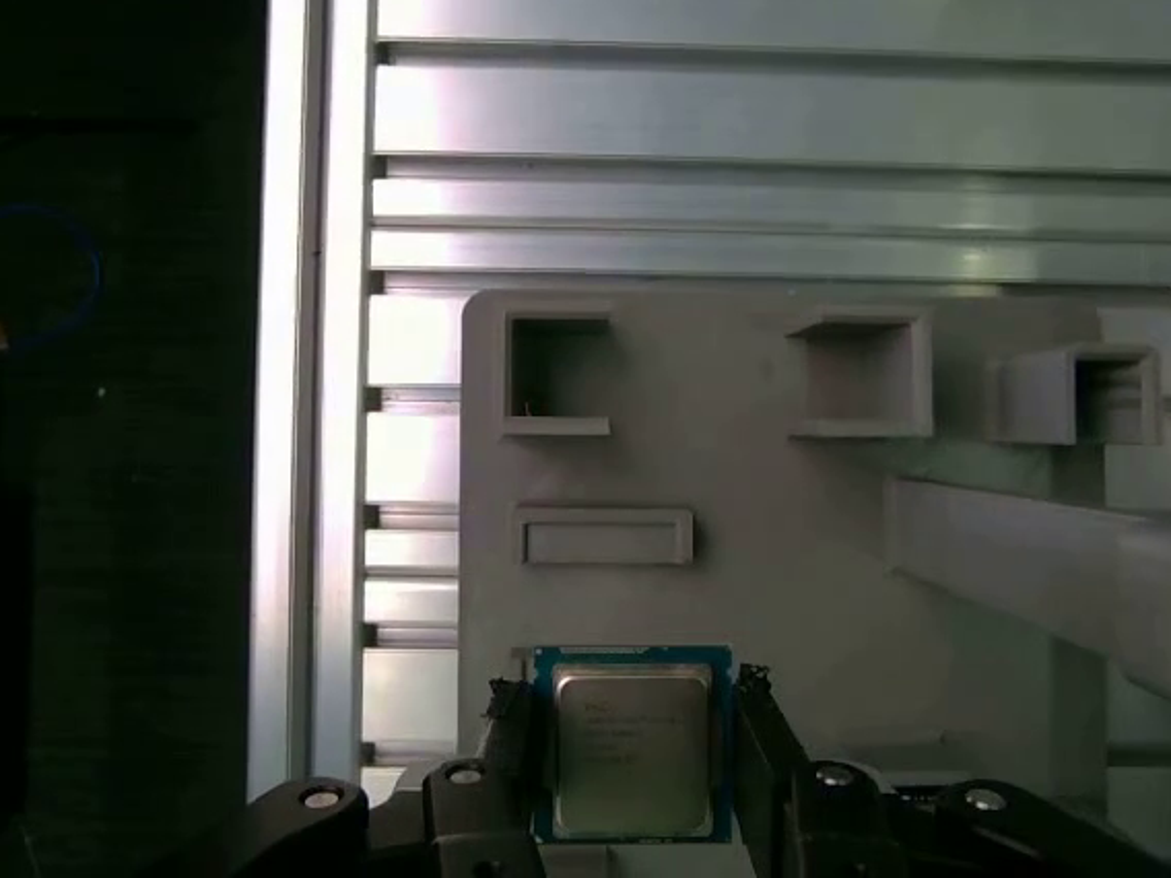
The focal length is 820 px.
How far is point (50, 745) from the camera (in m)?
1.086
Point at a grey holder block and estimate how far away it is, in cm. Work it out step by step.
Pixel: (866, 351)
Endpoints: (860, 305), (863, 437)
Size in pixels = √((863 − 860)² + (437 − 305)²) = 132 px
Actual size ≈ 3.9 cm
Distance from the camera = focal length × actual size / size in pixels = 820 × 3.9 / 132 = 24.2 cm
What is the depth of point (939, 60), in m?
0.286
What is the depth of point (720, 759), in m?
0.149
